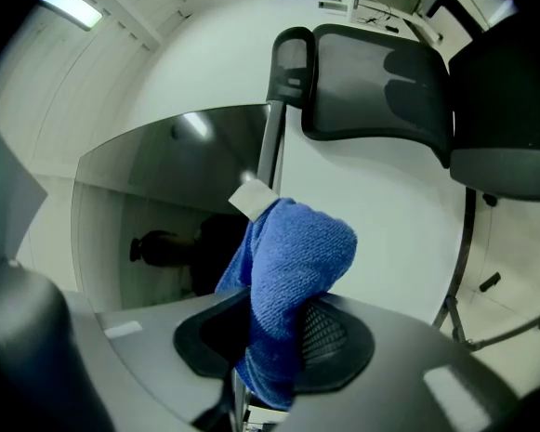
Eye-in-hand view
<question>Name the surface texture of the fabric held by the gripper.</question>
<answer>Fuzzy, like terry towelling</answer>
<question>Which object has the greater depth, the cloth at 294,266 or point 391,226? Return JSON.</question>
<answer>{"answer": "point 391,226"}</answer>
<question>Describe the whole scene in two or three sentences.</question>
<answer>A gripper holds a bunched-up blue cloth beside a dark, glossy screen that reflects a ceiling light. The screen stands along a white tabletop, with black chairs next to it. The room has pale walls and a light floor, and the view is turned on its side.</answer>
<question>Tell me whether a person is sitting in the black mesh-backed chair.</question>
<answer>No, nobody is sitting in the chair.</answer>
